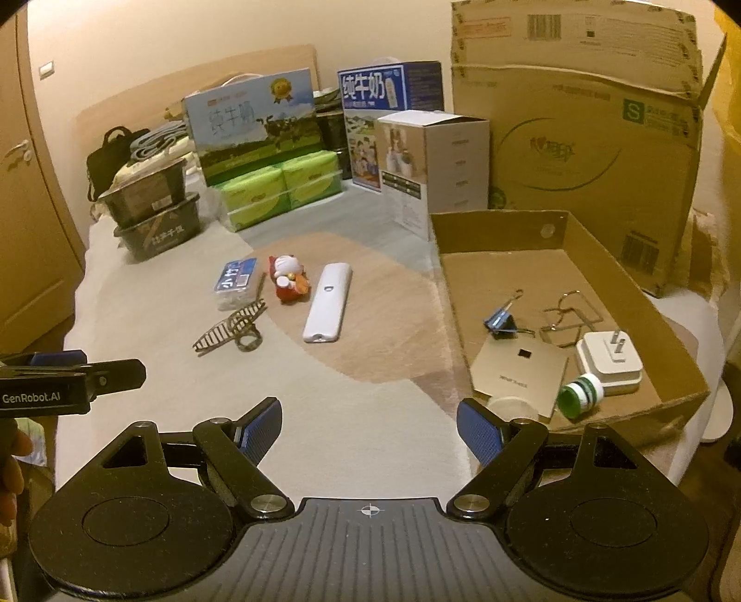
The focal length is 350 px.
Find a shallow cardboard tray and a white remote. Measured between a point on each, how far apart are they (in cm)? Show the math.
Shallow cardboard tray: pixel (637, 324), depth: about 28.5 cm
White remote: pixel (328, 302), depth: about 40.2 cm
Offset across the image: about 33.1 cm
Depth offset = 40.2 - 28.5 = 11.7 cm
Distance = sqrt(offset across the image^2 + depth offset^2) = sqrt(33.1^2 + 11.7^2) = 35.1 cm
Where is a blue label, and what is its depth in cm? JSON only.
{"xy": [236, 284], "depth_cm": 42.6}
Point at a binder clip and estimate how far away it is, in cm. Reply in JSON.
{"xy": [503, 321], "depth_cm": 32.1}
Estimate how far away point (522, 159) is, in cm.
44.2
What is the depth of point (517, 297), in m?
0.386
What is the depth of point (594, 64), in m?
0.268
